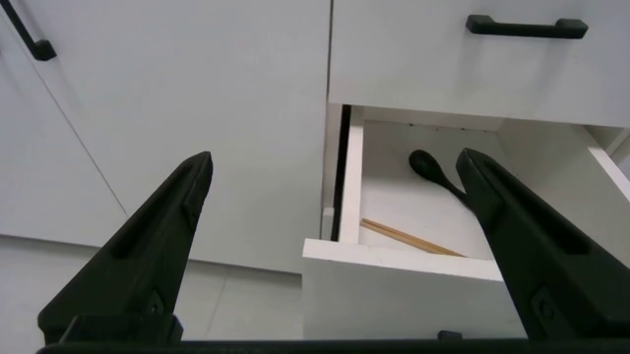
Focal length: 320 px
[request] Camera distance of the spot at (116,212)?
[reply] ~24.5 inches
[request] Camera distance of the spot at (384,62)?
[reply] ~14.4 inches
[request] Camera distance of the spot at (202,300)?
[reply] ~28.1 inches
